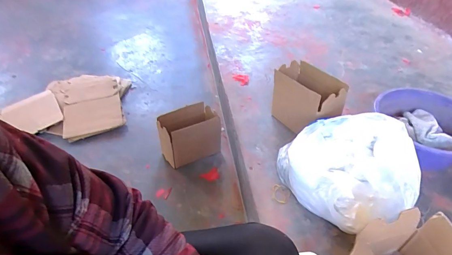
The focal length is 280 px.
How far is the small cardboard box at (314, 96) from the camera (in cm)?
88.6
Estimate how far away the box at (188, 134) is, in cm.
104.2
